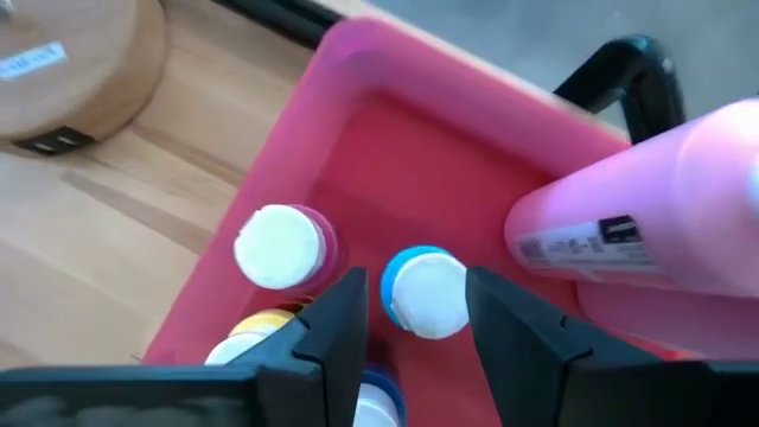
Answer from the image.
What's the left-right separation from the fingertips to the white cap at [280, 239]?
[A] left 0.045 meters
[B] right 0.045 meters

[A]

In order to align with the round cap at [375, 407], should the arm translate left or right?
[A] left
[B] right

[A]

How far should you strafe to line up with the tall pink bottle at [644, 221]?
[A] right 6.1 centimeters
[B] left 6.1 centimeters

[A]

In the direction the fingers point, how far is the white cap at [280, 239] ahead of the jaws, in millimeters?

16 millimeters

